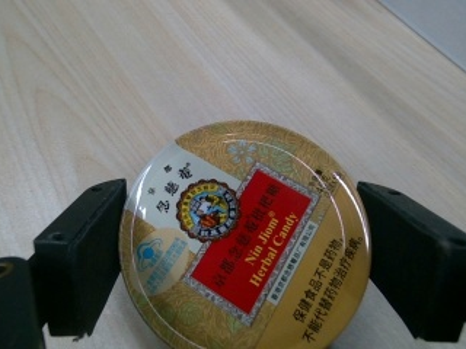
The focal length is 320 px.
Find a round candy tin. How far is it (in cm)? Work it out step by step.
Pixel: (245, 258)
Edges: (121, 234), (367, 234)
Size in pixels = 367 - 121 = 246 px
Actual size ≈ 6.3 cm
Depth = focal length · actual size / size in pixels = 320 · 6.3 / 246 = 8.2 cm
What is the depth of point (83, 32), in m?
0.158
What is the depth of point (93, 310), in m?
0.072
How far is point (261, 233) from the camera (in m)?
0.080
